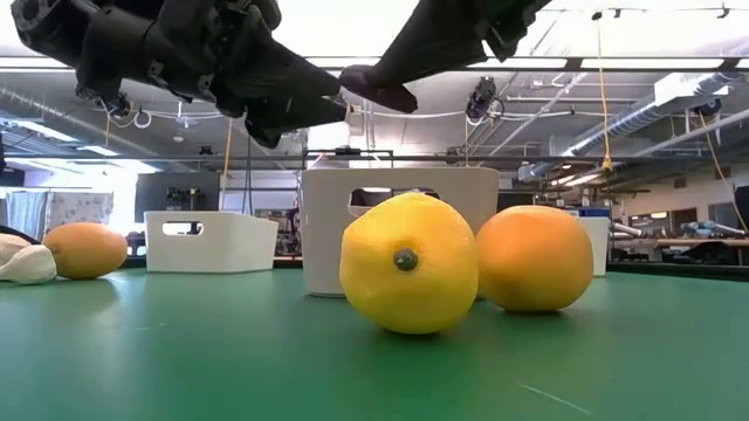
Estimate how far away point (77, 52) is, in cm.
32.5
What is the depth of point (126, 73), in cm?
31.2
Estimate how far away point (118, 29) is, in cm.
29.6
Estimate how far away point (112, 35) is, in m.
0.297
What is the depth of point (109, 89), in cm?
33.1
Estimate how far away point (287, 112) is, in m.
0.341
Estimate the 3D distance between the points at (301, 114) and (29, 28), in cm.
22.2
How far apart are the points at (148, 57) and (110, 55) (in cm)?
3.4
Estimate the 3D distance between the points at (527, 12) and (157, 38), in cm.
26.6
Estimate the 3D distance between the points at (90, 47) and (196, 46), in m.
0.145
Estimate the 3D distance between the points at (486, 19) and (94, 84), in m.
0.316
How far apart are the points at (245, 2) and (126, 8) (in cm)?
9.9
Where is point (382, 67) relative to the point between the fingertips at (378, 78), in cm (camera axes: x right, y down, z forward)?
0.2, -0.5, -1.0
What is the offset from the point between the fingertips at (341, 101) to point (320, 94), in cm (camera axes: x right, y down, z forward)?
-1.4, 0.2, -2.4
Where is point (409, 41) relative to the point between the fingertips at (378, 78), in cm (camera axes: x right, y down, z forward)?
1.9, -1.5, -2.7
